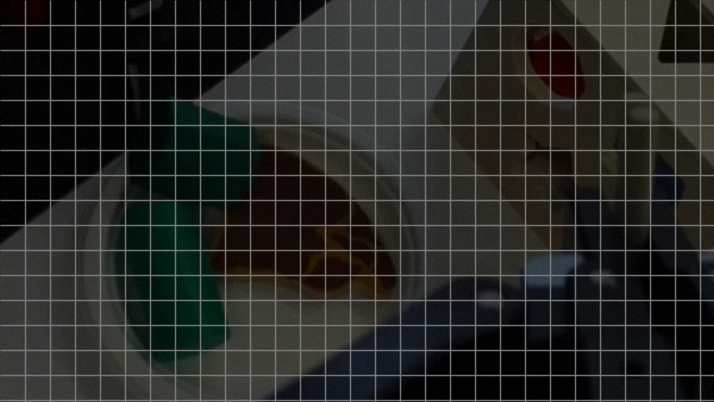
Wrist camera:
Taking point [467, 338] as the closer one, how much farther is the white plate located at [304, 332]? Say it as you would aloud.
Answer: twenty-six centimetres
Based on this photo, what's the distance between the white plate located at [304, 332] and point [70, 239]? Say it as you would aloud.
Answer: eleven centimetres
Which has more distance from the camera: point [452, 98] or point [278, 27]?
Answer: point [278, 27]
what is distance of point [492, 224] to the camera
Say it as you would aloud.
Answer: forty-two centimetres
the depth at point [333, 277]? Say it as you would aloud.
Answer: thirty-seven centimetres
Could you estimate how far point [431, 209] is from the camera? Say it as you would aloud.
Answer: forty-two centimetres
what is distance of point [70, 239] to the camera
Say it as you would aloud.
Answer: thirty-six centimetres
